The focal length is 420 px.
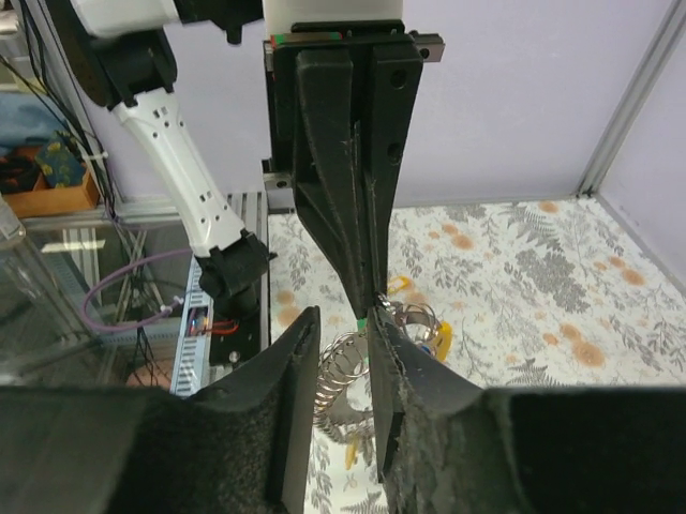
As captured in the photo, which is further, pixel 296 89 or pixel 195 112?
pixel 195 112

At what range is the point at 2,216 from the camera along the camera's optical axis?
691 millimetres

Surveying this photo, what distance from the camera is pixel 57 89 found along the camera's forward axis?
0.656 m

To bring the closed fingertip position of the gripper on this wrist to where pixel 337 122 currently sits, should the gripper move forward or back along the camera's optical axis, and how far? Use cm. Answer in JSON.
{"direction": "forward", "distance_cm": 3.0}

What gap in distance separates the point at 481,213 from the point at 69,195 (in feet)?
2.590

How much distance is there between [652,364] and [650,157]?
0.423 metres

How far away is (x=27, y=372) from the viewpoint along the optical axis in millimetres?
567

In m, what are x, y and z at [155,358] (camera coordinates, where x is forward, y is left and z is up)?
(0.589, 0.269, -0.136)

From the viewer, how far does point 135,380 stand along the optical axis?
0.562 meters

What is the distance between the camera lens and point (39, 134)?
2.765 feet

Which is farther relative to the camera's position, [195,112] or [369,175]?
[195,112]

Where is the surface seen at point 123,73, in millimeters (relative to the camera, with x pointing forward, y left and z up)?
(423, 227, 192)

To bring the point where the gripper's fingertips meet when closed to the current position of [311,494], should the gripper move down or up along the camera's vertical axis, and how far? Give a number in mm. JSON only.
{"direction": "down", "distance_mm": 245}

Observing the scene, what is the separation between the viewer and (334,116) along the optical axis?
0.581 feet

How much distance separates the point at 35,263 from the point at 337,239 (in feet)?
2.371

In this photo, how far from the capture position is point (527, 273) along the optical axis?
0.735 m

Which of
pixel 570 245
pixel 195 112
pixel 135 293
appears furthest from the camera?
pixel 570 245

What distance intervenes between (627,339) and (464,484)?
0.740 meters

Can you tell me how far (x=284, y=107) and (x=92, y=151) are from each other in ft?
2.301

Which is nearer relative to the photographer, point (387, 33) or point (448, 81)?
point (387, 33)

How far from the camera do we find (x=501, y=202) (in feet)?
2.894

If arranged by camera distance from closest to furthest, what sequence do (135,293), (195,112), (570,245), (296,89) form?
(296,89)
(135,293)
(195,112)
(570,245)

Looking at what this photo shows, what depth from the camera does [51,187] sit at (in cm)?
80.5

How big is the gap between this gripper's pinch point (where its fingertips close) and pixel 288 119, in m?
0.099

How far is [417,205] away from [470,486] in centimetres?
89.6

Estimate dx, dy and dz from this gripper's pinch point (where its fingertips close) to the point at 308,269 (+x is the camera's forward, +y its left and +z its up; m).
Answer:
(0.570, 0.065, 0.006)

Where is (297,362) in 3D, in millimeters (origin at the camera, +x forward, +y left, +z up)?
(93, 11, -22)
